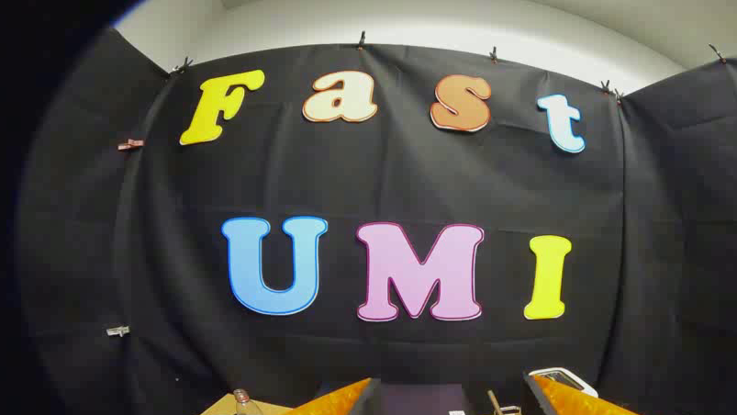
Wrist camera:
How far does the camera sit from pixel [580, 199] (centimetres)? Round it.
That's 70 cm.
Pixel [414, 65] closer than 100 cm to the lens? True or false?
True.
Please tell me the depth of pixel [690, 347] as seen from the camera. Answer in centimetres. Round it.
Close to 35 cm.
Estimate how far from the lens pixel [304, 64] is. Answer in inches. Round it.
34 in.
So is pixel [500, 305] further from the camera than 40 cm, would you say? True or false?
True.
